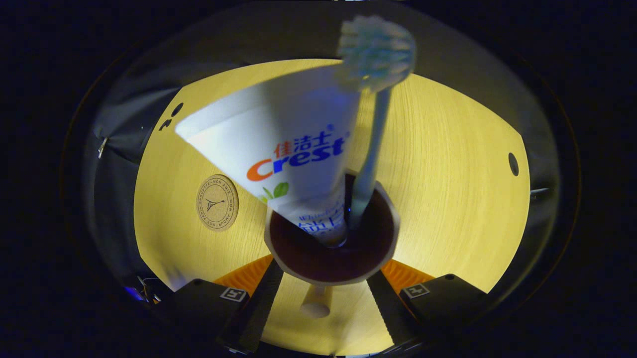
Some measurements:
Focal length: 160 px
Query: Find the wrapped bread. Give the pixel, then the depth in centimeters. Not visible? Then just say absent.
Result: absent
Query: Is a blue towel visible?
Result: no
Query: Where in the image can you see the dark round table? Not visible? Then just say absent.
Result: absent
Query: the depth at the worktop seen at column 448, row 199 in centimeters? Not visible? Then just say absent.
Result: 15.7 centimeters
